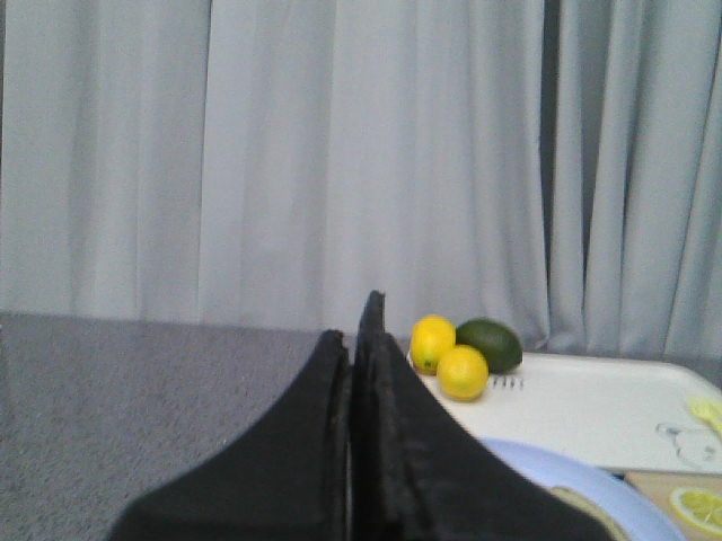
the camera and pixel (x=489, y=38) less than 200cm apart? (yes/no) Yes.
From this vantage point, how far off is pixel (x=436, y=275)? About 83.3cm.
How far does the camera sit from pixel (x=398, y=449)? About 7.5cm.
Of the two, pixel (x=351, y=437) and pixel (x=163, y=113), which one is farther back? Pixel (x=163, y=113).
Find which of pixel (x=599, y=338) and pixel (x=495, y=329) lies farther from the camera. Pixel (x=599, y=338).
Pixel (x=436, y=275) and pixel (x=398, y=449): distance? About 76.6cm.
